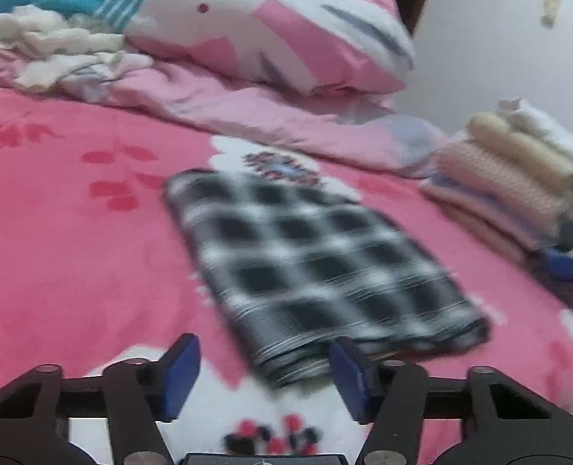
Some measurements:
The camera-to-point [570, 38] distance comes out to 1.274 metres.
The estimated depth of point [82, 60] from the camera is 0.602 metres.
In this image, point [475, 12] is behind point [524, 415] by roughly 1.666 metres.
